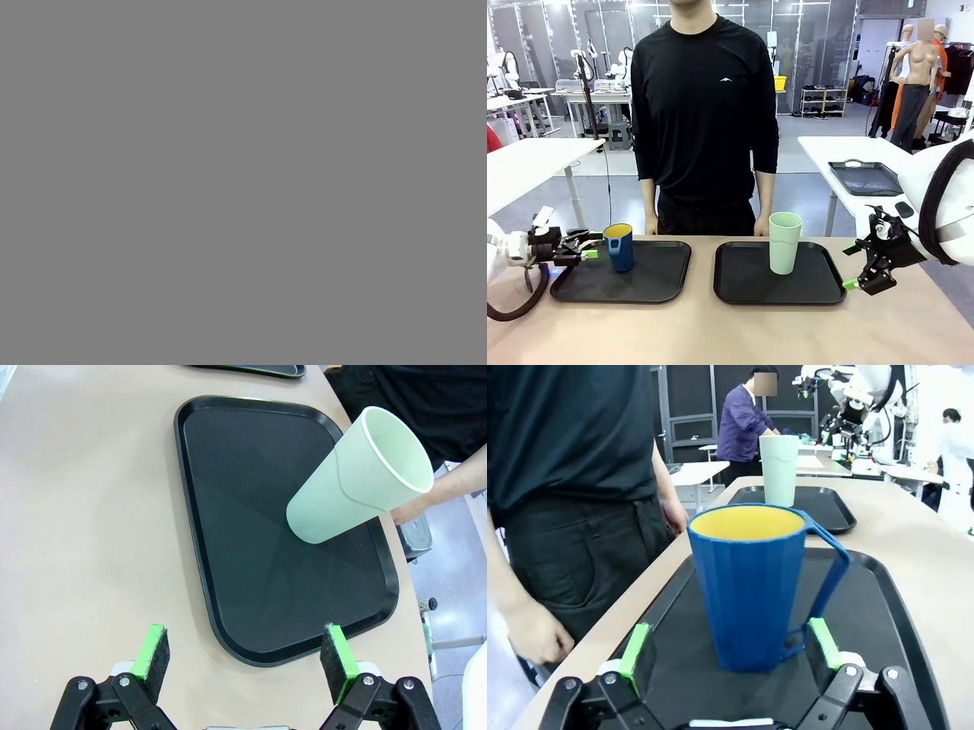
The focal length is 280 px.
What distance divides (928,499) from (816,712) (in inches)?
112.37

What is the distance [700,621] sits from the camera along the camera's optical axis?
0.27 metres

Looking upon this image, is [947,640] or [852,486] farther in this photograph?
[852,486]

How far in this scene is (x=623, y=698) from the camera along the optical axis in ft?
0.26

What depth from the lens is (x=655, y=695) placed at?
0.605 ft

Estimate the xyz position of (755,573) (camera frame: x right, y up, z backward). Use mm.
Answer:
(14, -12, -155)

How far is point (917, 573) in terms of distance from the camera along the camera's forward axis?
32.2 cm

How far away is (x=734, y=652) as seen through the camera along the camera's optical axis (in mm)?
191

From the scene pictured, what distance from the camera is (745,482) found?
0.88 meters

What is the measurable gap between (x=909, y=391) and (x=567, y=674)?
5444 mm

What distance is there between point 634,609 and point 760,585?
0.625 feet

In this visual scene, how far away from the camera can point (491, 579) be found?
0.26 meters

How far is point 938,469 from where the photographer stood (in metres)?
1.81

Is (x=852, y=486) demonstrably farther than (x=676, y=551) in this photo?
Yes

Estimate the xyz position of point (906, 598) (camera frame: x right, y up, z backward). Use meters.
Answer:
(0.208, -0.055, -0.275)

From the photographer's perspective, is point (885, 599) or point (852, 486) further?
point (852, 486)

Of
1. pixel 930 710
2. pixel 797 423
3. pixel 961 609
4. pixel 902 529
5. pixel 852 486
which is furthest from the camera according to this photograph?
pixel 797 423

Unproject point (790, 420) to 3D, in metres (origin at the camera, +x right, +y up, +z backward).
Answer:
(1.006, 2.192, -4.171)

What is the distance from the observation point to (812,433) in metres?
4.16

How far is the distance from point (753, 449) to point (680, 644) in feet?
6.12

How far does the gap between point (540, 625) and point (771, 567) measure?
0.35 metres

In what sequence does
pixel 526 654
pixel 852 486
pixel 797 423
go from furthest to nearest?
1. pixel 797 423
2. pixel 852 486
3. pixel 526 654

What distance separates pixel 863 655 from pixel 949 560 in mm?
286
